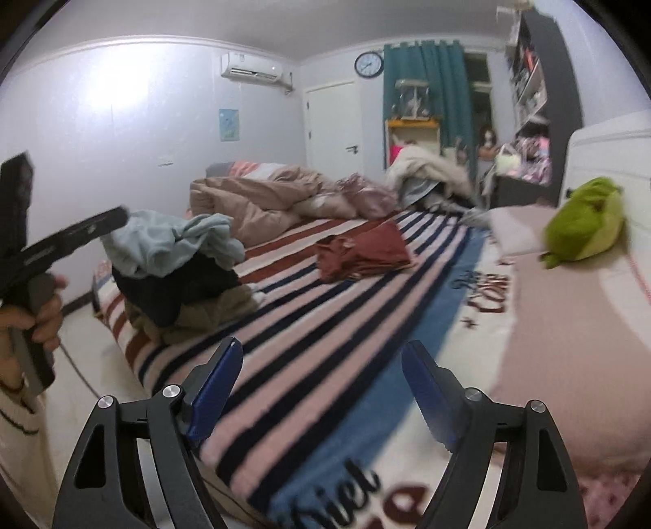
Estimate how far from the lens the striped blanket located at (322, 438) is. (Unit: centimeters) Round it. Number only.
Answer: 25
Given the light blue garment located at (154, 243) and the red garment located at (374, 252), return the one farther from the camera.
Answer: red garment
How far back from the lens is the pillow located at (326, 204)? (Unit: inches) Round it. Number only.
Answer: 46
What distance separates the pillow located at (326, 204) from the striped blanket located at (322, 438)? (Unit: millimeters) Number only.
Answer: 1058
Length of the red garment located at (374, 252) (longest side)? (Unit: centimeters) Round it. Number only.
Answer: 25
